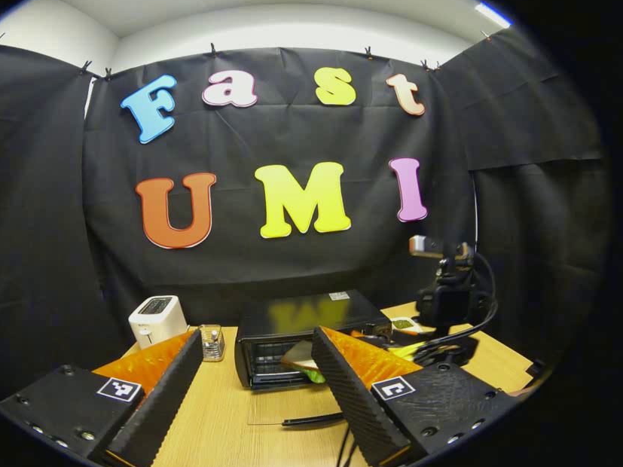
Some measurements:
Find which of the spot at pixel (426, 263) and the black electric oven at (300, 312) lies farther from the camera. The spot at pixel (426, 263).
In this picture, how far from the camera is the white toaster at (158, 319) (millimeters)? 483 mm.
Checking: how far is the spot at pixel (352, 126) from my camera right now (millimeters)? 856 mm.
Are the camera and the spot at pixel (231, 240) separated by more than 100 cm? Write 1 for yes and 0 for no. 0
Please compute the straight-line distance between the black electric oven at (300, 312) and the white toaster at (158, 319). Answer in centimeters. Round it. 36 cm.
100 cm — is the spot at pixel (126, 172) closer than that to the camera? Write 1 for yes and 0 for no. 1
